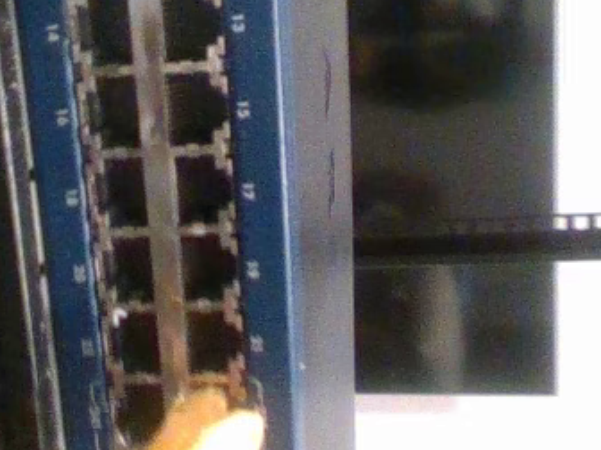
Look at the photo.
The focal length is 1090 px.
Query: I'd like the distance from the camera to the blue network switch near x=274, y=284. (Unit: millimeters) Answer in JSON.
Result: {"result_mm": 192}
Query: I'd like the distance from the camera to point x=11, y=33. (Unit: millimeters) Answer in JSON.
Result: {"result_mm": 181}
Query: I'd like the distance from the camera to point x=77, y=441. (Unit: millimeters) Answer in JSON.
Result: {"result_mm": 201}
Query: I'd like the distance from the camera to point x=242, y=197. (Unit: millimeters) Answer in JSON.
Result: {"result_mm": 188}
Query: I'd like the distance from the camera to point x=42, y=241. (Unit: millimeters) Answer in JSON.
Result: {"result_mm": 192}
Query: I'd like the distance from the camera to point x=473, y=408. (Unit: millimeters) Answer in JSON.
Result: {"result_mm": 2809}
